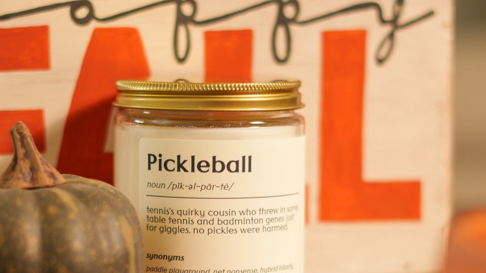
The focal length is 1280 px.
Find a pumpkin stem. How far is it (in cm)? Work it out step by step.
Pixel: (28, 164)
Edges: (12, 127), (37, 187)
Apparent size = sqrt((37 - 12)^2 + (187 - 127)^2) = 65 px
True size ≈ 2.4 cm
Distance = focal length * true size / apparent size = 1280 * 2.4 / 65 = 47.3 cm
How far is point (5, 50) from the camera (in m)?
0.551
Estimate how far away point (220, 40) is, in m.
0.564
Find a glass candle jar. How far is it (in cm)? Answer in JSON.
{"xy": [215, 195], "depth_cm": 49.0}
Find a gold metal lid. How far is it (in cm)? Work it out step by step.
Pixel: (208, 96)
Edges: (118, 96), (300, 96)
Apparent size = 300 - 118 = 182 px
True size ≈ 7.0 cm
Distance = focal length * true size / apparent size = 1280 * 7.0 / 182 = 49.2 cm
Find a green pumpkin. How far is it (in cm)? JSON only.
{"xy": [29, 252], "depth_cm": 44.5}
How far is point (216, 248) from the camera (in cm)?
49.4
